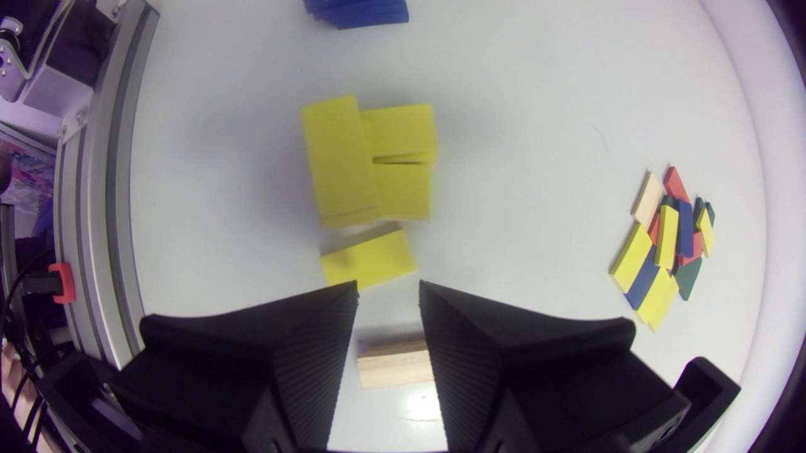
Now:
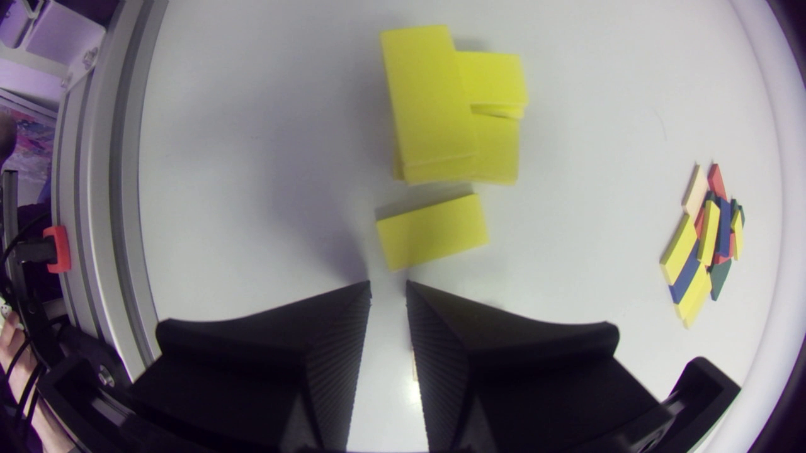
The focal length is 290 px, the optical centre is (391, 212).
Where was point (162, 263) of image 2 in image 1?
[153, 295]
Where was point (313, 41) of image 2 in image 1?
[264, 103]
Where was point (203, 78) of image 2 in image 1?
[178, 136]
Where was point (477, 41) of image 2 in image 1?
[404, 89]
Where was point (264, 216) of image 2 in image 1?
[233, 255]
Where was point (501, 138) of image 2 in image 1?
[412, 182]
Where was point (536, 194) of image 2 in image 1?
[461, 223]
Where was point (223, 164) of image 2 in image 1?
[199, 212]
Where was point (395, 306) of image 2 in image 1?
hidden
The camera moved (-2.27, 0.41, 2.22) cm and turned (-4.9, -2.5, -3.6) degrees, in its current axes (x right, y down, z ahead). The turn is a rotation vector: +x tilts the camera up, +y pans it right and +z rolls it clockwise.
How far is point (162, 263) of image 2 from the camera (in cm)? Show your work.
In image 1: (153, 295)
Lens distortion: too large to triangulate
Estimated depth: about 12.0 cm
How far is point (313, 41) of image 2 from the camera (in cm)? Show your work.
In image 1: (264, 103)
Lens distortion: too large to triangulate
Estimated depth: about 11.4 cm
